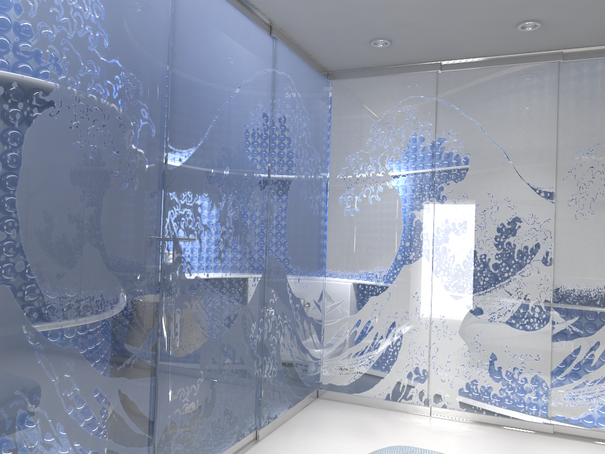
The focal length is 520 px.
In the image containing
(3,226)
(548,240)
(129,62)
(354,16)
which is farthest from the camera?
(548,240)

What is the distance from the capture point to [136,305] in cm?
238

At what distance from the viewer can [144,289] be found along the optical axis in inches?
95.7

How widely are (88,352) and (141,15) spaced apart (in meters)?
1.49

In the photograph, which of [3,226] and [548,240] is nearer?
[3,226]

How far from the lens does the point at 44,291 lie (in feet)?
6.31

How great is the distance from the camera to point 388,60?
4105mm

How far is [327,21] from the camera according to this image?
3.40 meters

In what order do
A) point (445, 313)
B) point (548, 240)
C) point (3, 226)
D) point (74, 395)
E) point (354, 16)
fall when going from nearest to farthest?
1. point (3, 226)
2. point (74, 395)
3. point (354, 16)
4. point (548, 240)
5. point (445, 313)

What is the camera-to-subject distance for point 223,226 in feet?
9.85

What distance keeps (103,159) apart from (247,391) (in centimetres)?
182

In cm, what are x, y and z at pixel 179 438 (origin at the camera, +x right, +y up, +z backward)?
(-63, -108, -267)

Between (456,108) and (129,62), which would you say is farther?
(456,108)

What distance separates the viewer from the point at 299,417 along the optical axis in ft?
12.9

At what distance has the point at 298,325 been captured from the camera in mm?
3992

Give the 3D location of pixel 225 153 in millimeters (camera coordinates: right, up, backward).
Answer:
(-440, 420, -3013)

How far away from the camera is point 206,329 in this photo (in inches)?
113

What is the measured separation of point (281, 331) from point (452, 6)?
238 cm

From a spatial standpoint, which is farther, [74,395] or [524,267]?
[524,267]

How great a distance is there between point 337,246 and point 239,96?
169 centimetres

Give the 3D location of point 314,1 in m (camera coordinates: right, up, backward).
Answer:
(0.07, 1.34, -3.12)

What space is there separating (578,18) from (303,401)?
129 inches

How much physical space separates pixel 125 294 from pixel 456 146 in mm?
2773
